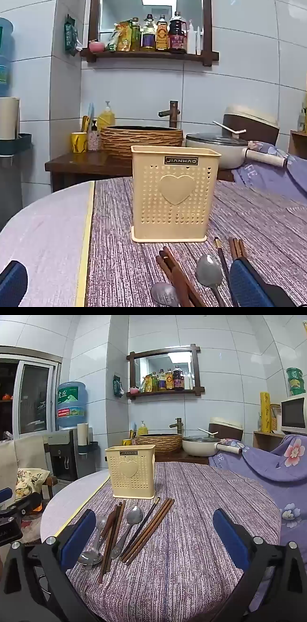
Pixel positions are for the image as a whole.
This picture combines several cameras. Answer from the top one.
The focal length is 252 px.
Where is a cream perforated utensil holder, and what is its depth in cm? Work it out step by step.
Location: (174, 193)
Endpoints: (133, 193), (213, 194)
Span in pixels = √((213 - 133)² + (194 - 193)²) = 80 px
Real span ≈ 13.2 cm
Distance from the camera = focal length × real span / span in pixels = 252 × 13.2 / 80 = 41.6 cm
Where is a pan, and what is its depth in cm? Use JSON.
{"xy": [232, 156], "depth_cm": 95.4}
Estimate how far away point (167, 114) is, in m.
1.26
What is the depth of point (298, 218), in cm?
51.1
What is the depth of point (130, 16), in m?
1.24
